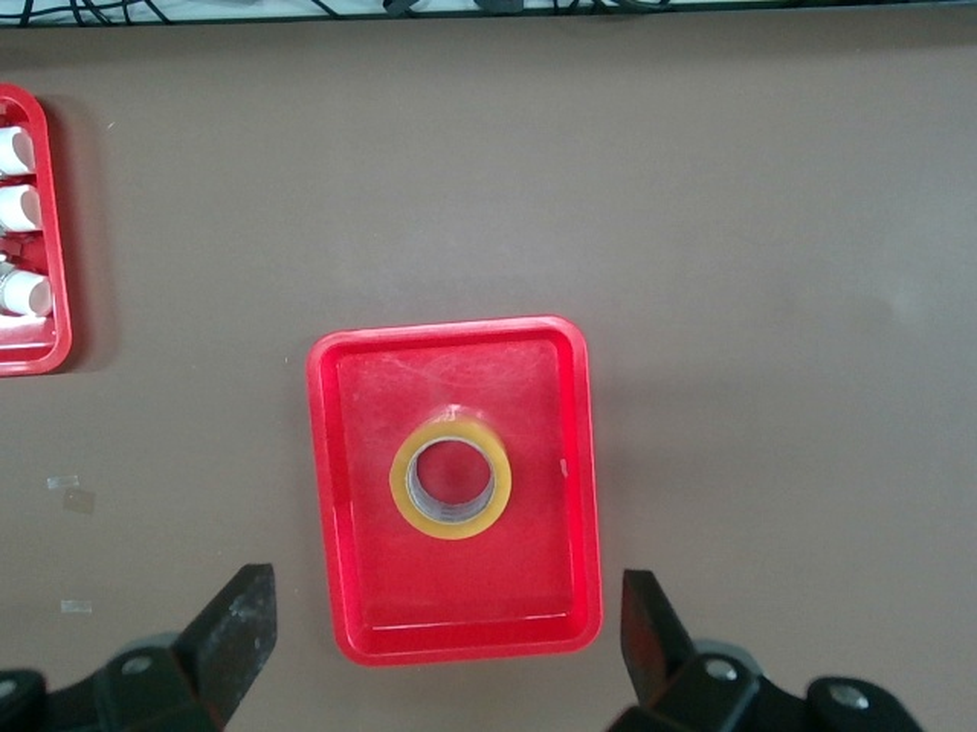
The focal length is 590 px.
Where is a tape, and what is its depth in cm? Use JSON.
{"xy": [443, 519], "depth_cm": 55.9}
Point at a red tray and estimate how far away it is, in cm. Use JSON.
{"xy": [513, 587], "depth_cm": 60.3}
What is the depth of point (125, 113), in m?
0.563
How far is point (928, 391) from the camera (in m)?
0.586
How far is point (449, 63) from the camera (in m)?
0.560
